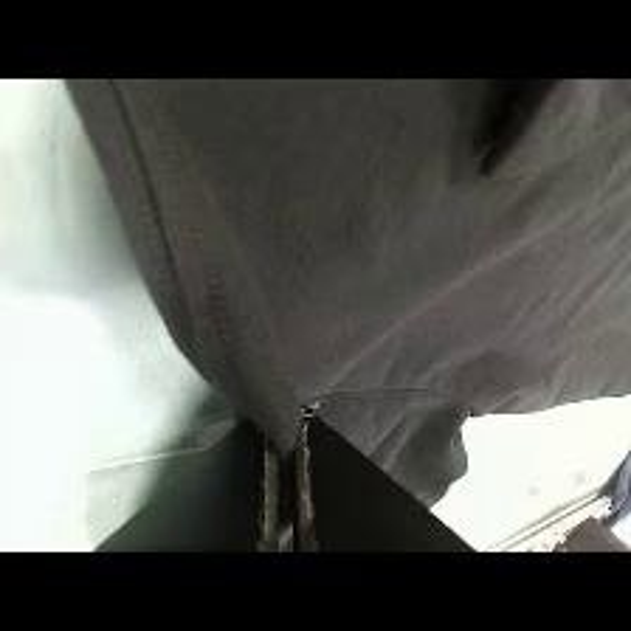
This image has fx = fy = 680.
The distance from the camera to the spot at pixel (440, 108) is 19.6 centimeters.
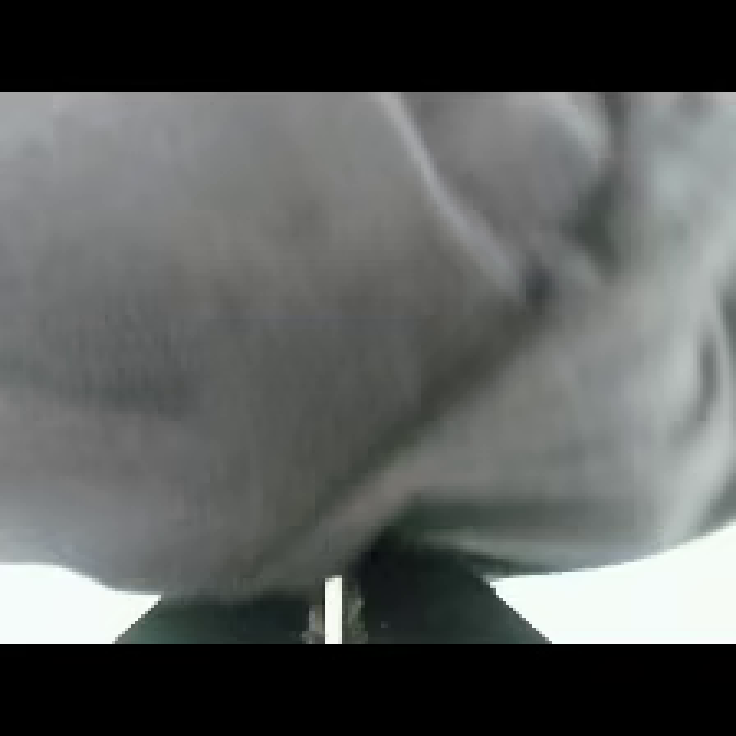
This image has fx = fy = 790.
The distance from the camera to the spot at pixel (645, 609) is 33.8 centimeters.
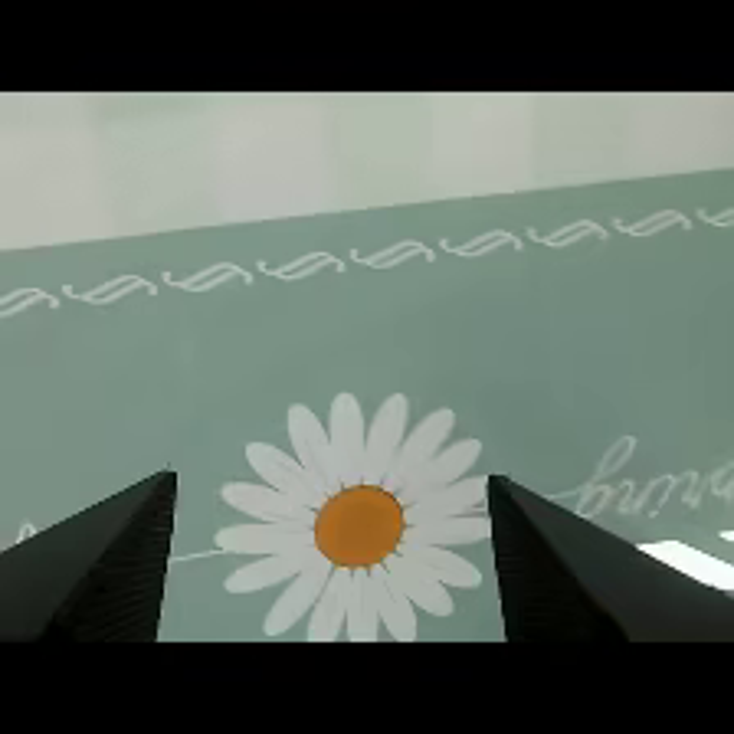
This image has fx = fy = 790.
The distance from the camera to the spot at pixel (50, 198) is 27.0 centimeters.
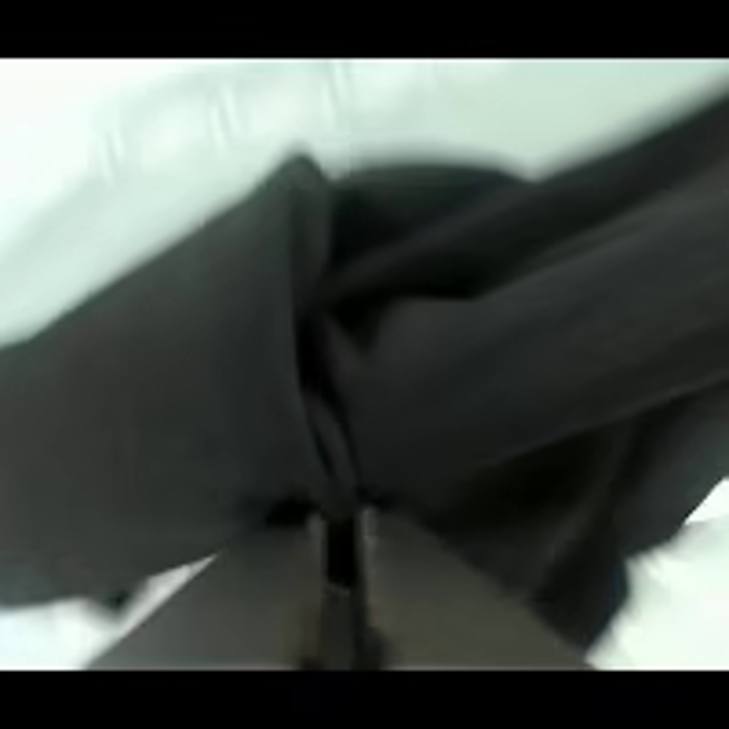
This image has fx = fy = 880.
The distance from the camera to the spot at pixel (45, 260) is 25.8 centimeters.
